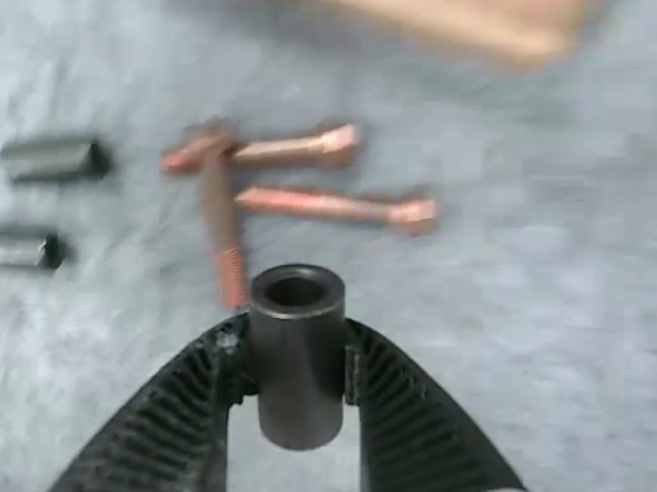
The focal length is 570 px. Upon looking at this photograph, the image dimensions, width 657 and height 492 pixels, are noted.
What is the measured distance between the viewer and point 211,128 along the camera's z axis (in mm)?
222

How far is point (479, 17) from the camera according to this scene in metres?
0.205

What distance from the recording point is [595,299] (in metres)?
0.233

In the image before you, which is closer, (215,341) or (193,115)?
(215,341)

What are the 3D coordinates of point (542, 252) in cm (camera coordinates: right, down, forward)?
(8.6, 0.3, 22.9)

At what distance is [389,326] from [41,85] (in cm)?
16.5

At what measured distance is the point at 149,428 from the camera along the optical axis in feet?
0.312

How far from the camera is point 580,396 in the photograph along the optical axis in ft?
0.793

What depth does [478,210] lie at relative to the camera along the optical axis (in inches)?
8.92

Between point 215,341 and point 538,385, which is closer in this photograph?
point 215,341

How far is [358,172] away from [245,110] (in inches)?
1.94

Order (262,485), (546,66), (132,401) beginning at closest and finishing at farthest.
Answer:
(132,401)
(546,66)
(262,485)

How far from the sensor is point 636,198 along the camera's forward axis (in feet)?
0.736

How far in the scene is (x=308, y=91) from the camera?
0.219m

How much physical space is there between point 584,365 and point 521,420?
35 mm

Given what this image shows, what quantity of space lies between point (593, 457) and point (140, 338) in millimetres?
201

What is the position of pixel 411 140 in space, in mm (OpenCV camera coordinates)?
(32, -41, 222)
